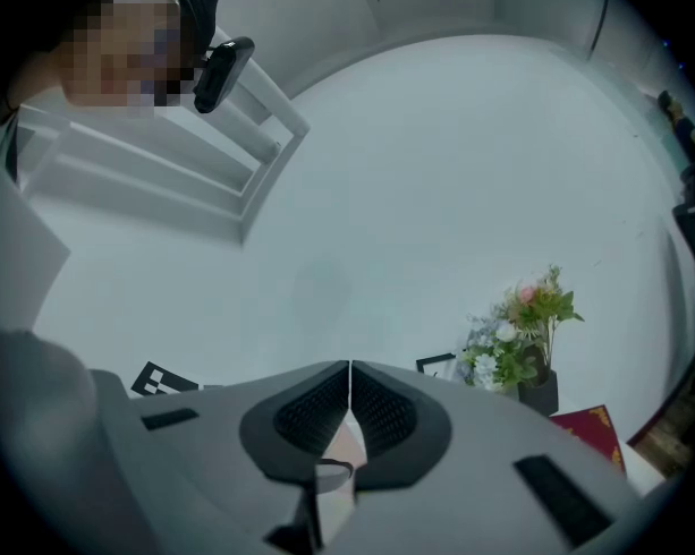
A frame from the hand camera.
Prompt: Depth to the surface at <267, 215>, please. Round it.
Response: about 0.68 meters

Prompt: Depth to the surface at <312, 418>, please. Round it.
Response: about 0.07 meters

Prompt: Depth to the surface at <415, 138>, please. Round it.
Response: about 0.45 meters

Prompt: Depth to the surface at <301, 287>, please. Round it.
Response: about 0.57 meters

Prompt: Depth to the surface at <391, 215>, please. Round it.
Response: about 0.47 meters

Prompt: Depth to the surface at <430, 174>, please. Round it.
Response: about 0.43 meters

